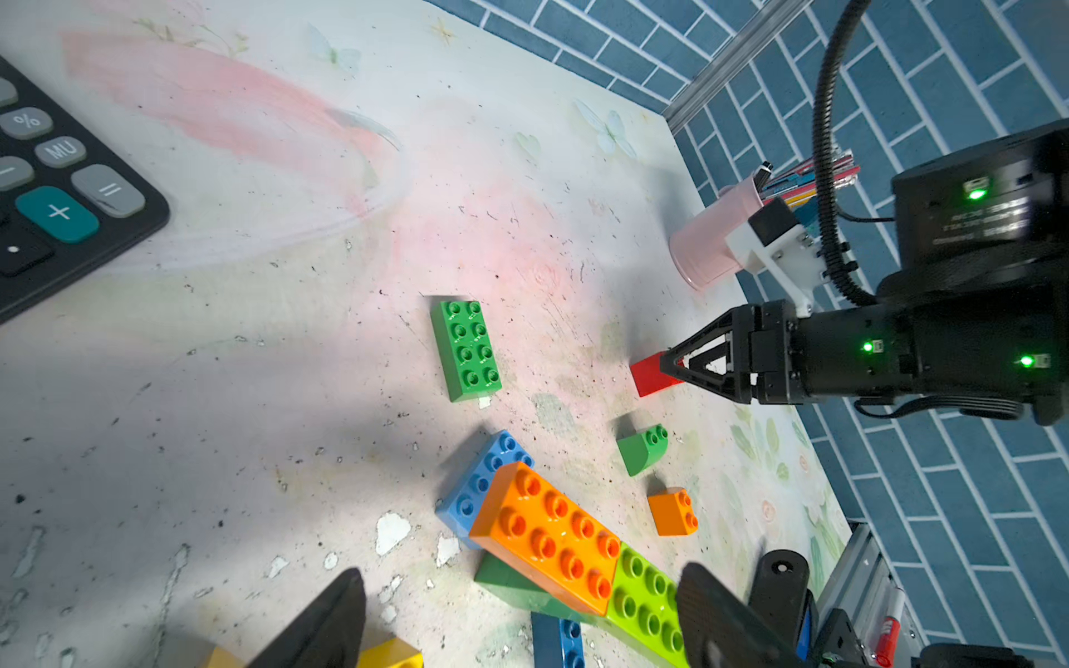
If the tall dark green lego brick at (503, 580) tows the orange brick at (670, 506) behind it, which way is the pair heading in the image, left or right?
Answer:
left
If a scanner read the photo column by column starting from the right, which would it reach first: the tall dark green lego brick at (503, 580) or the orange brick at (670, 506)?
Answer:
the orange brick
